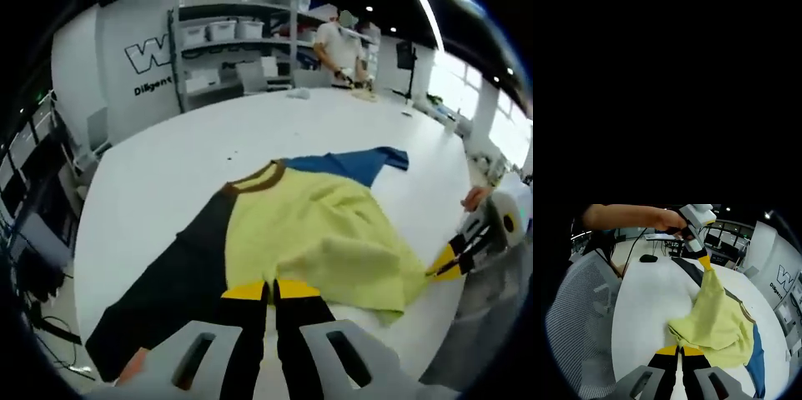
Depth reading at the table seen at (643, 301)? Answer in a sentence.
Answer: That's 0.226m.
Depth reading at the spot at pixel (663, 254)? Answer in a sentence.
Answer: That's 2.683m.
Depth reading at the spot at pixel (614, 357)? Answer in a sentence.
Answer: That's 0.119m.
